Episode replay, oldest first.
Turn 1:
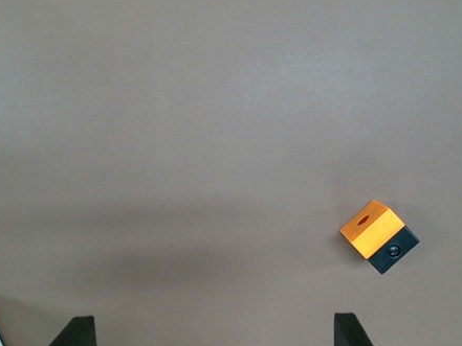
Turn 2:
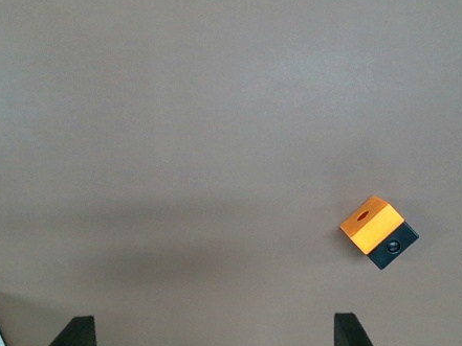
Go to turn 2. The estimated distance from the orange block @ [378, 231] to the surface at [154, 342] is 39.9 centimeters.
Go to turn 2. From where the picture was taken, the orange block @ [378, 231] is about 54.8 centimeters away.
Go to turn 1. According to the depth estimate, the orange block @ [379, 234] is 54.7 centimeters from the camera.
